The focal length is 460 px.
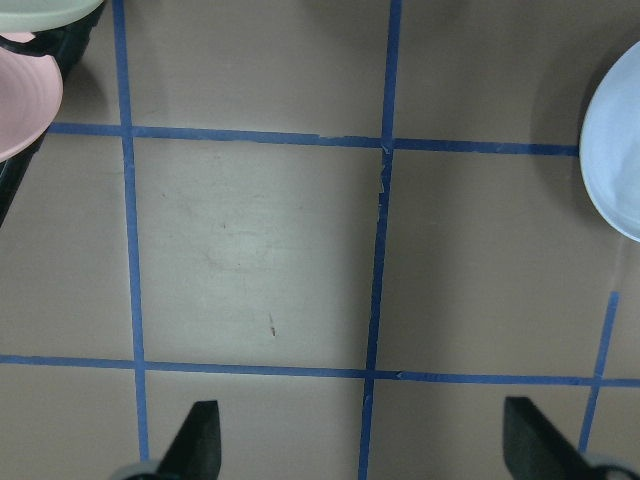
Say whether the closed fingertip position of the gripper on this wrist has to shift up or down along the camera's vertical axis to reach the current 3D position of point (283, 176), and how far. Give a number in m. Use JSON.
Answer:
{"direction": "up", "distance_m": 0.120}

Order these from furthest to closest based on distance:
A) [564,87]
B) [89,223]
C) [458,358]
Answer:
[458,358] → [89,223] → [564,87]

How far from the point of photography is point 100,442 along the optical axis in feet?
1.69

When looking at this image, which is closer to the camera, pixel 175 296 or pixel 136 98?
pixel 136 98

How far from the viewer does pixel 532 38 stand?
411 millimetres

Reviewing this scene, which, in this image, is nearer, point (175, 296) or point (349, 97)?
point (349, 97)

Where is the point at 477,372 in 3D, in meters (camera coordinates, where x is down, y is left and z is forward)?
(0.139, -0.165, 0.494)

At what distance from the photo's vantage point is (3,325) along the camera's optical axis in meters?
0.48

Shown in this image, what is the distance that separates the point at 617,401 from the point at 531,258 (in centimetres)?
19.8

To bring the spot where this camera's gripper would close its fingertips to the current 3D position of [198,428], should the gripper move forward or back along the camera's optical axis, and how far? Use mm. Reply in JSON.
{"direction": "back", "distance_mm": 33}

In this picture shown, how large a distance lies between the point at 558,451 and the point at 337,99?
1.192 ft

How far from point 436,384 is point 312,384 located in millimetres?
133

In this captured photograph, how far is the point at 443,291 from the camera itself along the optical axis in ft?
1.55

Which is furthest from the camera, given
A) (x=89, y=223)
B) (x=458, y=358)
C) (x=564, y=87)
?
(x=458, y=358)

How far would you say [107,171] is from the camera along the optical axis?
0.44 meters

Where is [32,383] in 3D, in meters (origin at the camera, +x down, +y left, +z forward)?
(0.152, 0.312, 0.497)

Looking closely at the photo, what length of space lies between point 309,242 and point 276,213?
4.3 centimetres

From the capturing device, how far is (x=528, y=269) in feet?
1.53

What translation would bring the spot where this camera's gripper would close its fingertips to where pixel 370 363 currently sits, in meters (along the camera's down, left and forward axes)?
(0.072, -0.038, 0.331)

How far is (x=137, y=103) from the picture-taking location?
425 mm

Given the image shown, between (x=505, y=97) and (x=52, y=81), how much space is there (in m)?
0.39

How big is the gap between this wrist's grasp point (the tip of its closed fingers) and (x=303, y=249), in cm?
30.6

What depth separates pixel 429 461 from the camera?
1.715 feet

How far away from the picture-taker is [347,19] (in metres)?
0.41

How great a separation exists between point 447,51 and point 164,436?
1.610ft

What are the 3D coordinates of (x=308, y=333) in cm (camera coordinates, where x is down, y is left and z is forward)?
(9.5, 1.5, 48.3)

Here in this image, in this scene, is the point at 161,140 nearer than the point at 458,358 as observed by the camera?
Yes
